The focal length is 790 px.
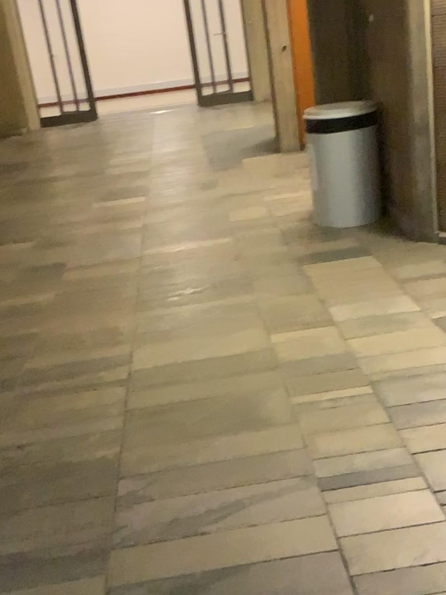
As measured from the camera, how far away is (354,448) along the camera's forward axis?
98.3 inches

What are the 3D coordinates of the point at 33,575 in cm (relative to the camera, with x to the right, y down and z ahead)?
(-50, 72, 211)

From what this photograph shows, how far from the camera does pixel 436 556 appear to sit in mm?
1964

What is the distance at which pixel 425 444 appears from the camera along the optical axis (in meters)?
2.45

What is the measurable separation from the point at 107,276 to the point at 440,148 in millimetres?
1941

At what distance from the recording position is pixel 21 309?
411cm

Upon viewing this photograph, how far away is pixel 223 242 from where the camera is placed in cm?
482

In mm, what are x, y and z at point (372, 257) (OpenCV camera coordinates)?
(805, -215, 4227)

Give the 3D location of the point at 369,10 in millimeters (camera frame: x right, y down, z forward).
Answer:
(881, -1729, 4705)

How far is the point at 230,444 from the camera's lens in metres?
2.63

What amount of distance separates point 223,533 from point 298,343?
4.11ft

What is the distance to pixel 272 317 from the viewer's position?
3601 millimetres

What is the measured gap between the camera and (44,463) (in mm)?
2654

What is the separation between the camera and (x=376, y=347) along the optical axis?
10.4 ft

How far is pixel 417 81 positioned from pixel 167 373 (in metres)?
2.10
